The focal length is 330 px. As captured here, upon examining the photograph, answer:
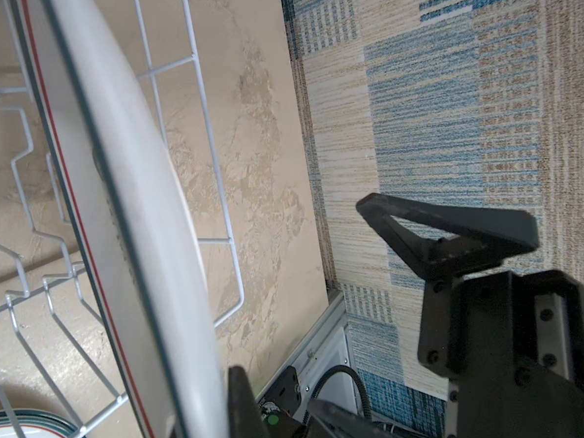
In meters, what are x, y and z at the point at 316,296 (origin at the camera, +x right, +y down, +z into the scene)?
(0.037, 0.133, 0.651)

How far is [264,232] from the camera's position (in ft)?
1.678

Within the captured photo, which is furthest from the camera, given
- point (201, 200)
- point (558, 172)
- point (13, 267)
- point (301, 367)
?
point (301, 367)

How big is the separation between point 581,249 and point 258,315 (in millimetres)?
428

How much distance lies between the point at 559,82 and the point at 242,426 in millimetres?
550

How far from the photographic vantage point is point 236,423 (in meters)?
0.071

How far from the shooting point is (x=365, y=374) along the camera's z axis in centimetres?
79.2

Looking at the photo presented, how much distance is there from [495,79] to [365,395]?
0.446 metres

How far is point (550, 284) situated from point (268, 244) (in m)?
0.365

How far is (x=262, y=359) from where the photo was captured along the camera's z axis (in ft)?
1.693

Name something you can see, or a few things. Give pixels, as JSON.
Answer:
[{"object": "larger plate", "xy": [134, 142]}]

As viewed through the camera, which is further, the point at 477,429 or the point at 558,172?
the point at 558,172

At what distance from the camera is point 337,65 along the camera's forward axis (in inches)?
23.19

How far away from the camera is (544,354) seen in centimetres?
18.1

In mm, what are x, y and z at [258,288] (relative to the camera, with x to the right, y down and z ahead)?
(-56, 96, 503)

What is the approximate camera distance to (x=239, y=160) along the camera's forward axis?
0.457 m

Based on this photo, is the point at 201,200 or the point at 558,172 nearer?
the point at 201,200

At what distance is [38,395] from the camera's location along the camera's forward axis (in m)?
0.249
